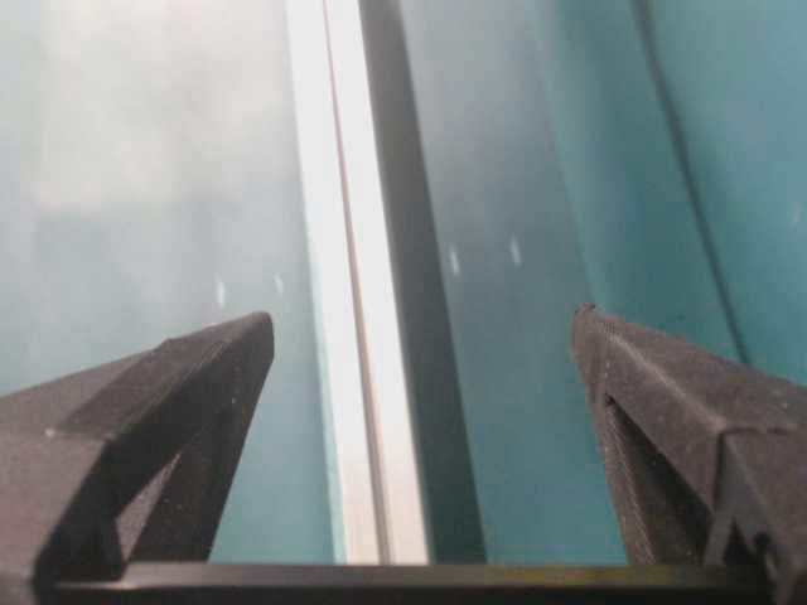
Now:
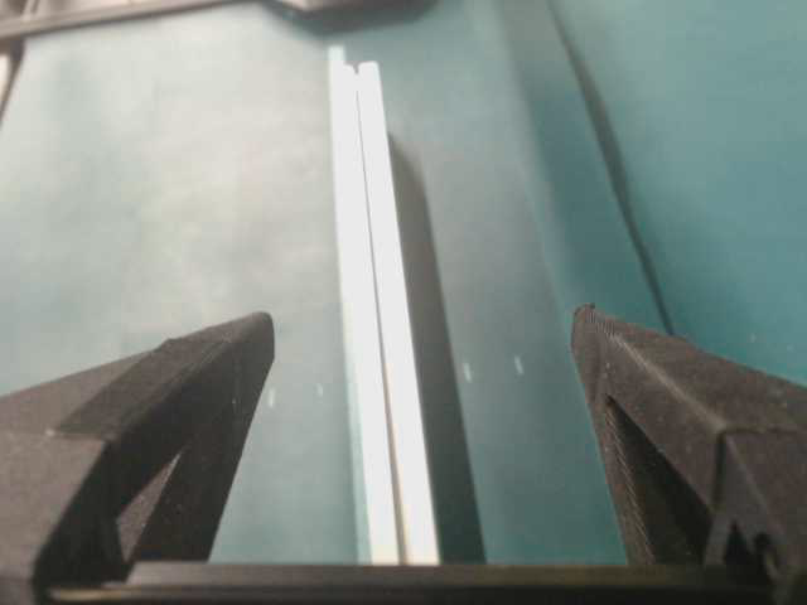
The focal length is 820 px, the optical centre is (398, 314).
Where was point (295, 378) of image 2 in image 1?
[250, 273]
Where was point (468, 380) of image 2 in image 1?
[457, 274]
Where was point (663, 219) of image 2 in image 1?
[696, 67]
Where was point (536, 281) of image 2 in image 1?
[539, 148]
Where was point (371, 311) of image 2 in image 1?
[338, 201]
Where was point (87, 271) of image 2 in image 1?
out of view
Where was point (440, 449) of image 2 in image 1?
[424, 361]
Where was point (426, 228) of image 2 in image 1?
[405, 78]
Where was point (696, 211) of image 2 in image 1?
[736, 55]
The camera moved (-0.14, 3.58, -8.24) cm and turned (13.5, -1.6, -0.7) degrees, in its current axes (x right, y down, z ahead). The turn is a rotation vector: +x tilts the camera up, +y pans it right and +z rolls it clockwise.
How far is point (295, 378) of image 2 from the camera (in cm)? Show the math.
Same point in image 1: (250, 273)
Lens distortion: small
Without the rotation = (250, 273) rotated by (-13.5, 1.6, 0.7) degrees = (271, 466)
Shift in y = 466 − 378 = 88 px
Pixels from centre = 466 − 314 = 152 px
Depth = (focal length × move down − pixels from centre × move ahead) / shift = (820 × 3.58 − 152 × (-8.24)) / 88 = (2935.6 − (-1252.48)) / 88 = 4188.08 / 88 = 47.6 cm
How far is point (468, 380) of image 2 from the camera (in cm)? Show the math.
Same point in image 1: (457, 274)
Lens distortion: small
Without the rotation = (457, 274) rotated by (-13.5, 1.6, 0.7) degrees = (481, 470)
Shift in y = 470 − 380 = 90 px
Pixels from centre = 470 − 314 = 156 px
Depth = (focal length × move down − pixels from centre × move ahead) / shift = (820 × 3.58 − 156 × (-8.24)) / 90 = (2935.6 − (-1285.44)) / 90 = 4221.04 / 90 = 46.9 cm
